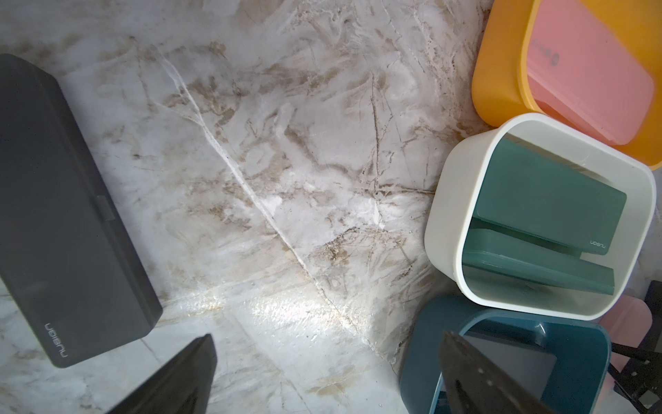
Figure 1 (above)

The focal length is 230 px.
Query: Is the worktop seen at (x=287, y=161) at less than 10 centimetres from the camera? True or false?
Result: false
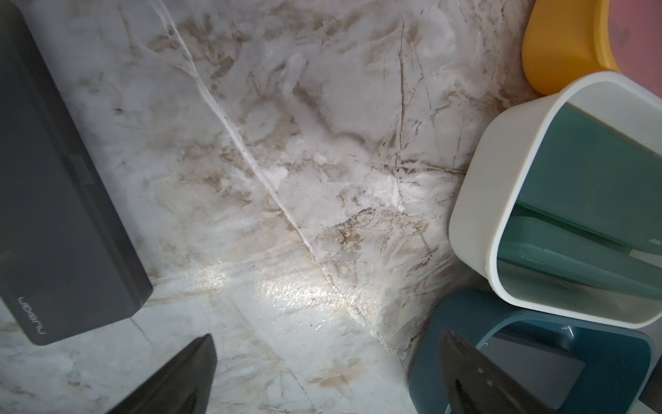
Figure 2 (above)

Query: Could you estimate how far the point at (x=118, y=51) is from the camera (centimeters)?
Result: 15.2 centimetres
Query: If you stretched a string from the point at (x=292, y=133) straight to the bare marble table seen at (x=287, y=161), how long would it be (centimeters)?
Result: 2.1 centimetres
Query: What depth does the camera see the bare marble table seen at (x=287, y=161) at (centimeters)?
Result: 18.8 centimetres
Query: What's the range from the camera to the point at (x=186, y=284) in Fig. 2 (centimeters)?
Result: 19.2 centimetres
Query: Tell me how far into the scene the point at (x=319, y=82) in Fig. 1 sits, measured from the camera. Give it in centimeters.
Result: 21.4 centimetres
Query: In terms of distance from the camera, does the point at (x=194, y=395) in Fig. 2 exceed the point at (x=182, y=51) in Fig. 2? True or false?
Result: false
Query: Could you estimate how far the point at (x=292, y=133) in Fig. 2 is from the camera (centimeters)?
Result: 18.4 centimetres
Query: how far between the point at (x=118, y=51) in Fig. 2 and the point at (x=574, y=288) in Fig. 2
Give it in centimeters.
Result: 47.2 centimetres
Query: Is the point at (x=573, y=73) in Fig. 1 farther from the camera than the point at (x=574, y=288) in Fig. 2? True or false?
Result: false
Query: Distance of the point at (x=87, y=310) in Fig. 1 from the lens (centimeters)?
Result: 17.0 centimetres
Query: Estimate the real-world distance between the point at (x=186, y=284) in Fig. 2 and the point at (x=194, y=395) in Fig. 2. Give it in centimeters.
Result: 13.1 centimetres
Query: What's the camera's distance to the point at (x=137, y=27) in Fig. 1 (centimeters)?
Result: 17.5 centimetres
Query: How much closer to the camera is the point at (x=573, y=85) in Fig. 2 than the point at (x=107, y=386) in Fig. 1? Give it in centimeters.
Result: 5.7 centimetres
